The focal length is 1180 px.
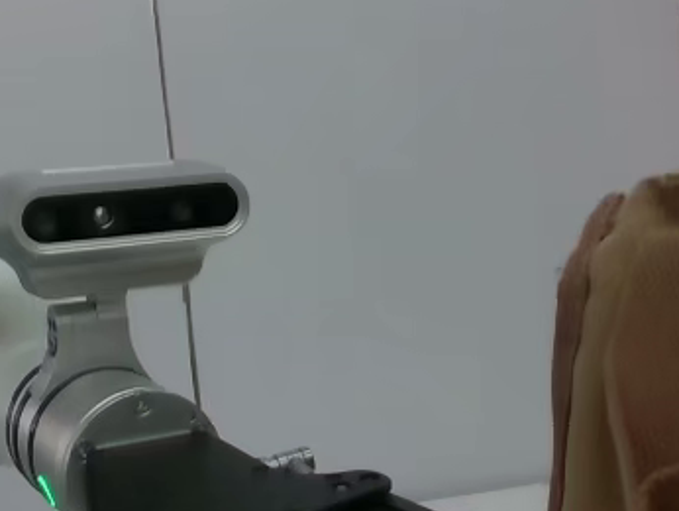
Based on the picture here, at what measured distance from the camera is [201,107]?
2.760 feet

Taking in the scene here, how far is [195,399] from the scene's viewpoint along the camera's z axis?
0.85m

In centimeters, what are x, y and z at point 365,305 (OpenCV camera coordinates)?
(2.0, 3.7, 88.0)

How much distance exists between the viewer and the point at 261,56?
85.2 cm

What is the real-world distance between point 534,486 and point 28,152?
44.9cm

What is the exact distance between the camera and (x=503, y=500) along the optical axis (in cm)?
89.4

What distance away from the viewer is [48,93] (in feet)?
2.66

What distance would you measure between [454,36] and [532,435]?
306 mm

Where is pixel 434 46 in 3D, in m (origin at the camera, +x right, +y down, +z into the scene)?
(0.070, -0.154, 0.888)

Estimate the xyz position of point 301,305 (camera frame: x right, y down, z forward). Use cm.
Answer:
(-2.8, 3.7, 86.6)

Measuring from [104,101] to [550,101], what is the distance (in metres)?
0.33

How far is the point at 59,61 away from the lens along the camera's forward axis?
814 mm

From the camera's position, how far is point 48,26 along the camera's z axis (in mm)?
810

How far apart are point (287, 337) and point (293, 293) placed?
32 millimetres

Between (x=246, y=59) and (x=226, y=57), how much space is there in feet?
0.05

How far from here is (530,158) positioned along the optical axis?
0.91m

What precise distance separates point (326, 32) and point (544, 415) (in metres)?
0.33

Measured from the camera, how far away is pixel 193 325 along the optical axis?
0.85m
